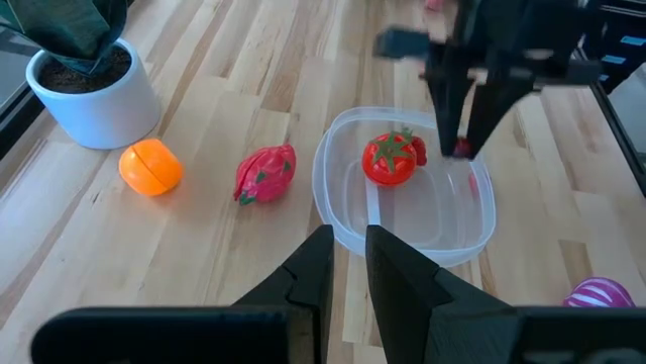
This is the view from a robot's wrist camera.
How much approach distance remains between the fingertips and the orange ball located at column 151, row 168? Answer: 18.1 centimetres.
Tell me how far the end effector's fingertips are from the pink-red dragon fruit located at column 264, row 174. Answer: 20.5 centimetres.
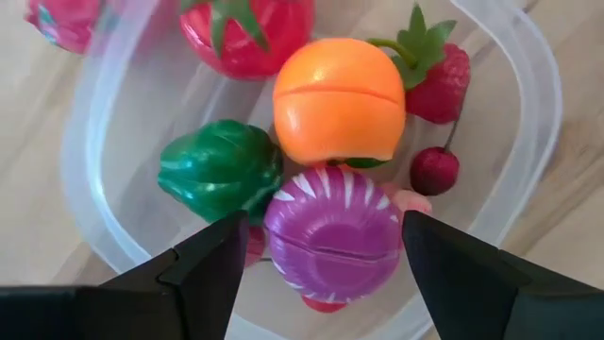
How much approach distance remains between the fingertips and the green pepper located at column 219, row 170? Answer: 1.4 centimetres.
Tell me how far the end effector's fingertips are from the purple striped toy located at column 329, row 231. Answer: 0.7 centimetres.
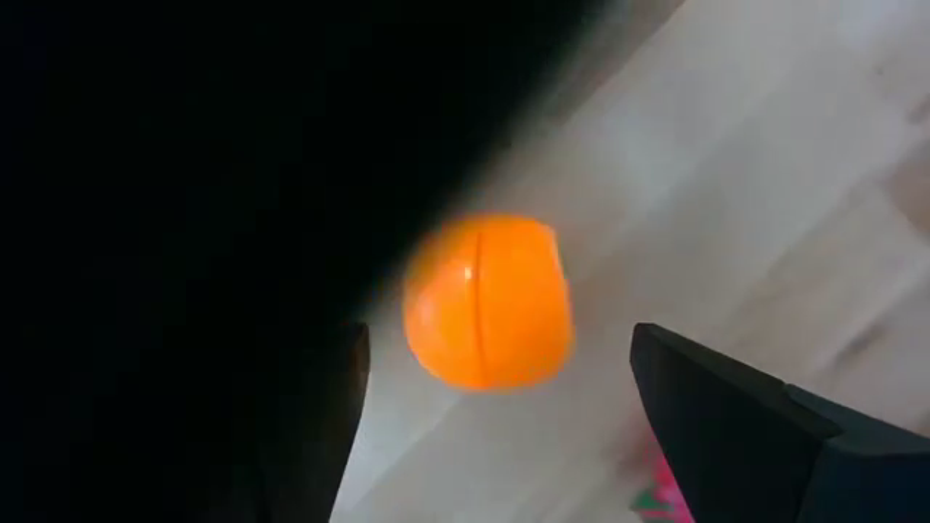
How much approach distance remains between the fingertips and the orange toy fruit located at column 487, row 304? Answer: 1.5 centimetres.
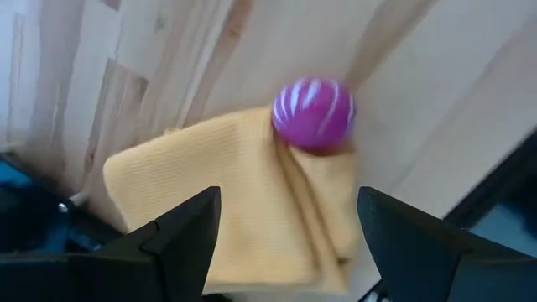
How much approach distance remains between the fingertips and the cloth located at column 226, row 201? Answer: 10.5 centimetres.
